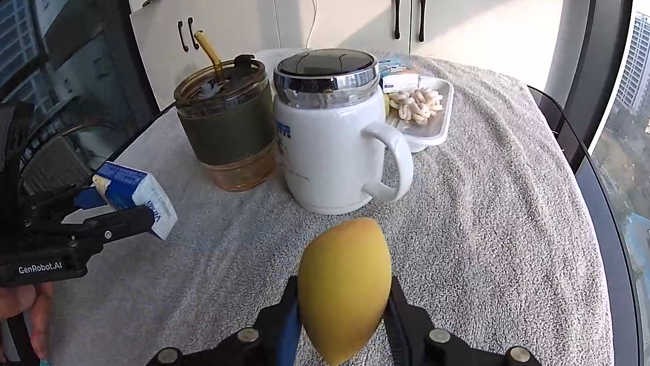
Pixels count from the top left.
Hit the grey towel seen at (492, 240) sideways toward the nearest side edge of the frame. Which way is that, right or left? Right.
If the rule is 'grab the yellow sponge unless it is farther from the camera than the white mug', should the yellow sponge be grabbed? Yes.
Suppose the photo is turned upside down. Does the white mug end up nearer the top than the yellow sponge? No.
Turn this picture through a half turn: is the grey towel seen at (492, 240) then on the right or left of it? Left.
